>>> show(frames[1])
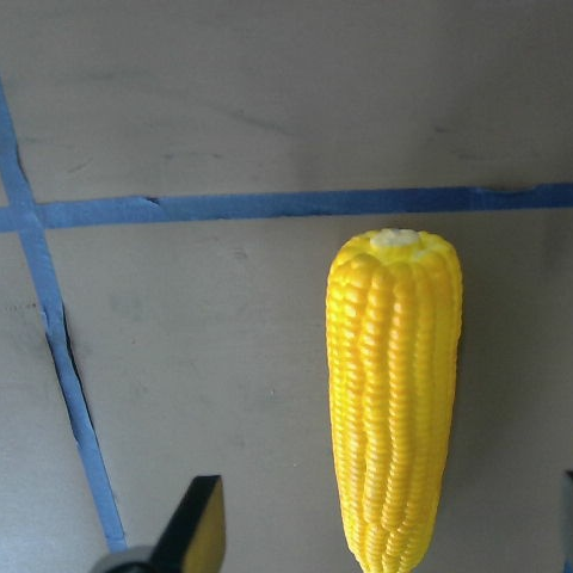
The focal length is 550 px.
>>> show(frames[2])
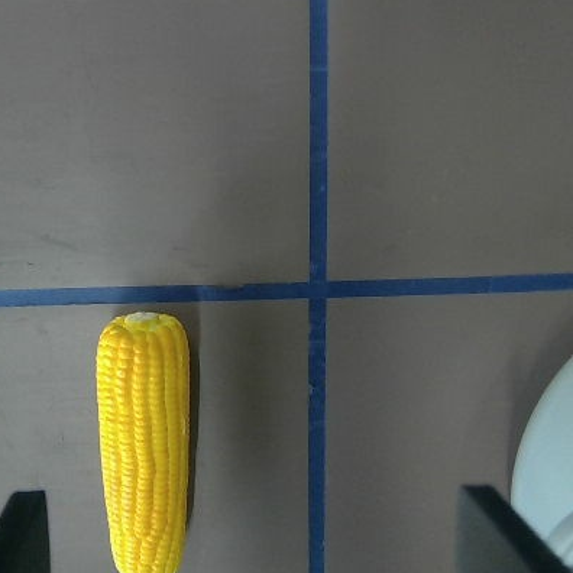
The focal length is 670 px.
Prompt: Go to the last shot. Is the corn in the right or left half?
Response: left

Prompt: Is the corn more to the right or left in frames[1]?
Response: right

